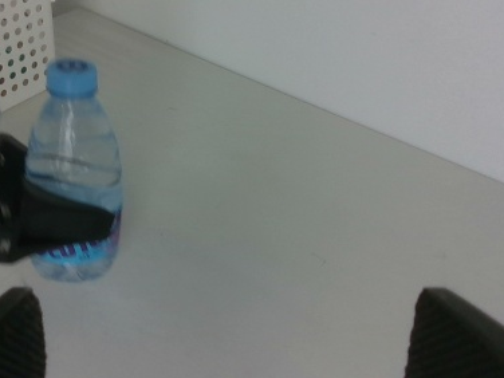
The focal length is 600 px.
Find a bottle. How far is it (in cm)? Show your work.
Position in the image: (77, 154)
Endpoints: (25, 173), (120, 167)
Apparent span = √((120 − 25)² + (173 − 167)²) = 95 px
True span ≈ 6.8 cm
Depth = focal length × true span ÷ apparent span = 600 × 6.8 ÷ 95 = 42.9 cm
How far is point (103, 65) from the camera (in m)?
0.802
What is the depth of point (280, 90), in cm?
75.0
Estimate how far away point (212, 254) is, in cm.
53.4
